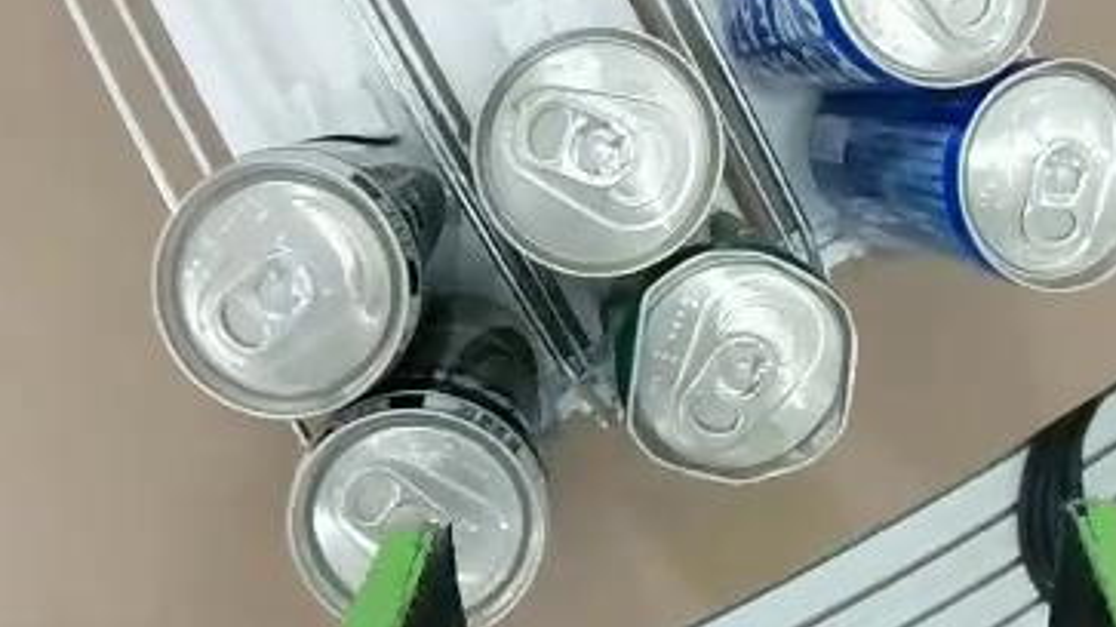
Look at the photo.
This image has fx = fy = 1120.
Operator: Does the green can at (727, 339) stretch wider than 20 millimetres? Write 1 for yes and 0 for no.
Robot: 1
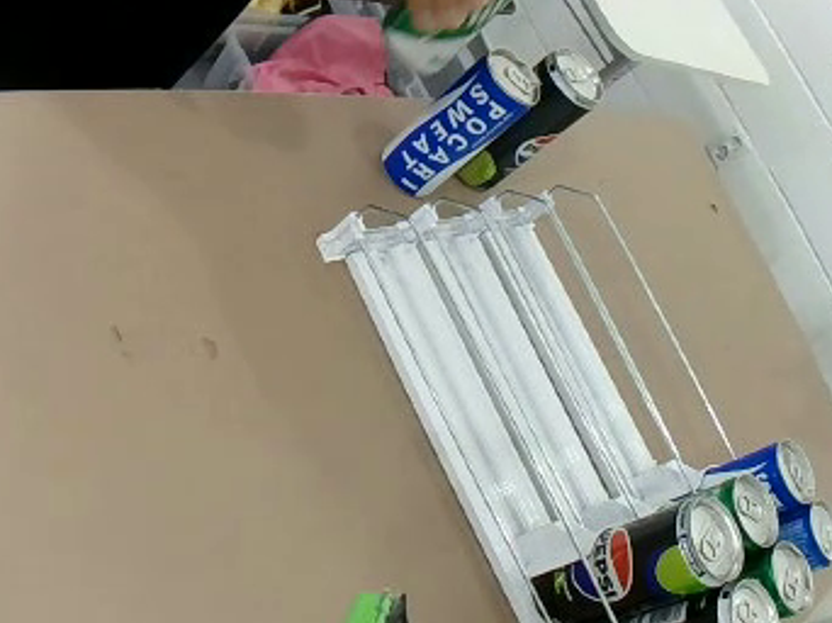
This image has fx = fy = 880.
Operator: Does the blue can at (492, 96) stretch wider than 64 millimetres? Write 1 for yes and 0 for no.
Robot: 0
